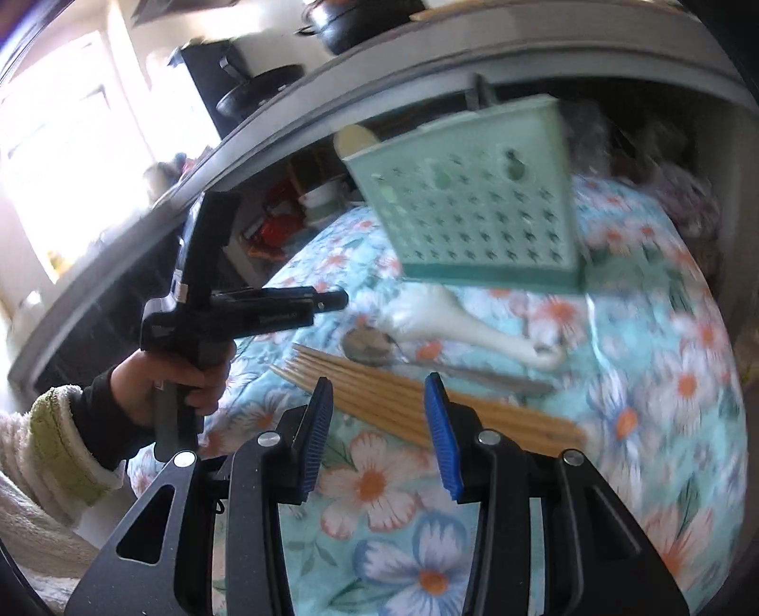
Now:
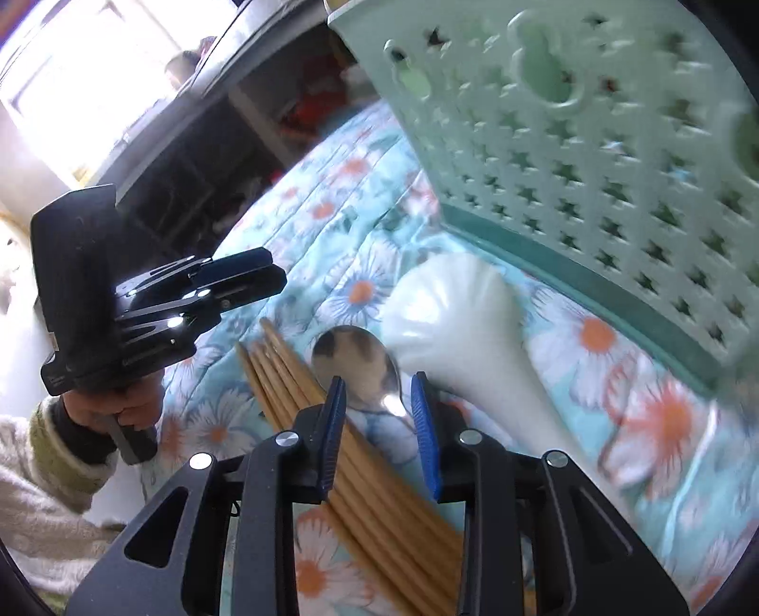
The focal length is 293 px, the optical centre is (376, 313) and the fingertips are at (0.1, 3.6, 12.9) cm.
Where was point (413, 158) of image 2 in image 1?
[378, 248]
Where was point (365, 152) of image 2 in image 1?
[341, 250]
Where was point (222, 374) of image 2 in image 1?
[262, 384]
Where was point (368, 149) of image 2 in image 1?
[343, 248]
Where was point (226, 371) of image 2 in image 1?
[266, 381]
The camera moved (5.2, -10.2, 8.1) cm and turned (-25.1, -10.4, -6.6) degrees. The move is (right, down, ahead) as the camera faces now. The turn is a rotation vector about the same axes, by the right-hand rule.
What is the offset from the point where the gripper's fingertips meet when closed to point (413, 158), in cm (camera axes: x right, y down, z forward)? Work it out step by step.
Same point in image 1: (378, 248)
Lens distortion: too large to triangulate
Depth: about 22.1 cm
Right of the camera: about 3.1 cm
Down from the camera: about -13.1 cm
Offset = (right, down, depth) - fingertips = (3.1, -13.1, 22.1) - (0.1, 3.6, 12.9) = (3.0, -16.7, 9.2) cm
Between the fingers? no
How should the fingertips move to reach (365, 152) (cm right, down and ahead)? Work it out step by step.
Same point in image 1: (341, 250)
Lens distortion: too large to triangulate
Depth: about 26.1 cm
Right of the camera: about -1.1 cm
Down from the camera: about -16.1 cm
Offset = (right, down, depth) - fingertips = (-1.1, -16.1, 26.1) - (0.1, 3.6, 12.9) = (-1.2, -19.7, 13.2) cm
Between the fingers? no
